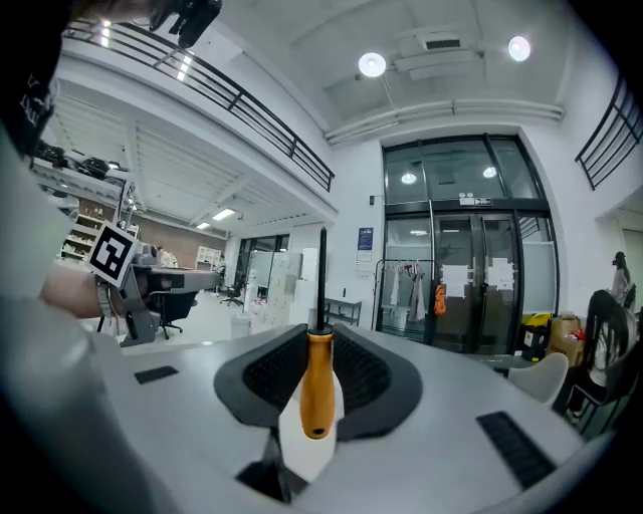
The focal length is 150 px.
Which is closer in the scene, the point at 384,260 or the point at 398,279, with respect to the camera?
the point at 398,279

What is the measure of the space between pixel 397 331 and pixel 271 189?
330.3 centimetres

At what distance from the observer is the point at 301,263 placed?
10.443ft

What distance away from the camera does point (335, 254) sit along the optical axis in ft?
10.406

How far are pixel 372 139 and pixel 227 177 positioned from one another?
3.443 metres

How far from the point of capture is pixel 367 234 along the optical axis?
2.860 metres

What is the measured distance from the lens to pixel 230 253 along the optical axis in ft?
18.213

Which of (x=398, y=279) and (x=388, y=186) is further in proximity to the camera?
(x=388, y=186)

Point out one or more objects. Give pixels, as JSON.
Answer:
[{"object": "screwdriver", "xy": [318, 387]}]

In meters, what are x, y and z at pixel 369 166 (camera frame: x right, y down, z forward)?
(1.065, -2.000, 3.140)

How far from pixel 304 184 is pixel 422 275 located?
2377 mm

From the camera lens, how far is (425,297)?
230.3 cm

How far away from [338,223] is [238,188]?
6.881 feet

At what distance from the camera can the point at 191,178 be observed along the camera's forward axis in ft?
7.221

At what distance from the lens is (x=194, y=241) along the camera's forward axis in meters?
4.944

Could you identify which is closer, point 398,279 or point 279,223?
point 398,279

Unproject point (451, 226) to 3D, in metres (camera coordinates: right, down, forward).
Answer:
(2.330, -0.481, 2.248)

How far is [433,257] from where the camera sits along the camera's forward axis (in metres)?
2.318
